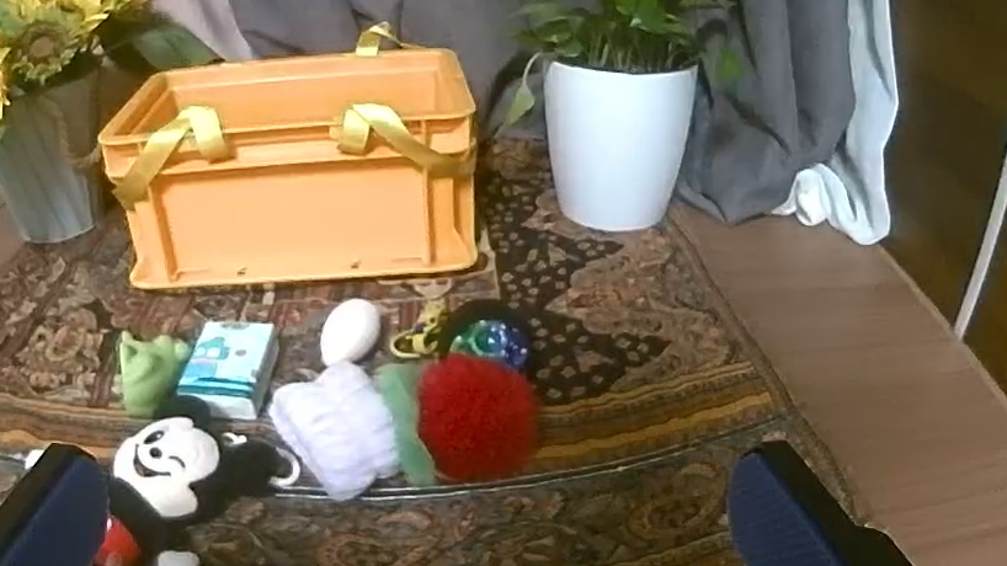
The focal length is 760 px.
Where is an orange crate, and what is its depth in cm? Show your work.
Position in the image: (341, 171)
Endpoints: (106, 174), (473, 155)
Size in pixels = sqrt((473 - 106)**2 + (174 - 155)**2) = 367 px
Physical size ~ 28.4 cm
Distance = focal length * physical size / size in pixels = 760 * 28.4 / 367 = 58.8 cm
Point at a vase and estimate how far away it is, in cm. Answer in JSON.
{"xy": [614, 127], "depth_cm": 62.0}
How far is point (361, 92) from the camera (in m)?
0.716
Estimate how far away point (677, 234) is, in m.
0.667
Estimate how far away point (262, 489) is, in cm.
41.3
